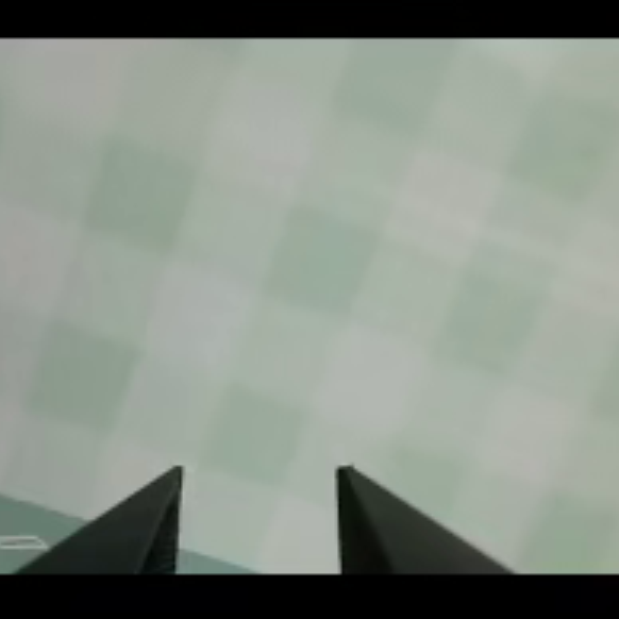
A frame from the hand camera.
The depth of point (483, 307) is 12.8 inches.
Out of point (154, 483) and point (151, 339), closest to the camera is point (154, 483).
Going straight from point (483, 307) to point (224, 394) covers 4.7 inches.
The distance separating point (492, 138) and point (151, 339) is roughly 6.4 inches.
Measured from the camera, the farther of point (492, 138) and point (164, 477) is point (492, 138).
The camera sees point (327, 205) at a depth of 12.0 inches.
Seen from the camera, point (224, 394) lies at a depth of 12.4 inches.
